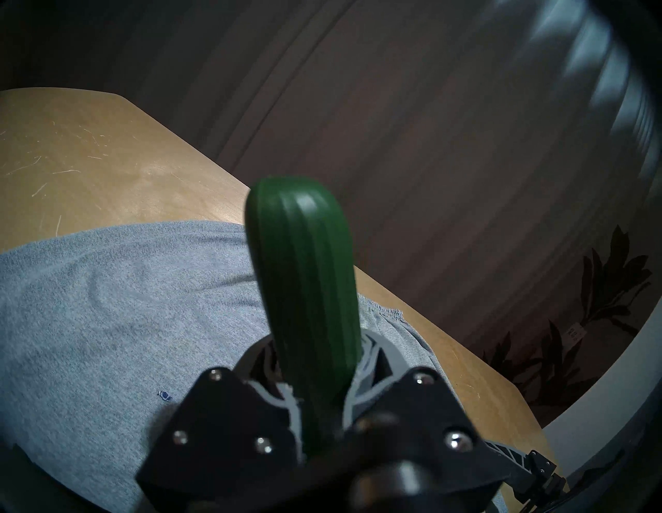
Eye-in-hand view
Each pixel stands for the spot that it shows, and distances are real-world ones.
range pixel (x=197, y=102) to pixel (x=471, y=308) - 157.0 cm
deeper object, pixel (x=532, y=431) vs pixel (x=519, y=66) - Pixel (x=519, y=66)
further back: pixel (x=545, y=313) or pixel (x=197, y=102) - Pixel (x=545, y=313)
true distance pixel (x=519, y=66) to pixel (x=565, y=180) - 55.8 cm
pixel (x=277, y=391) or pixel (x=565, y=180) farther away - Pixel (x=565, y=180)
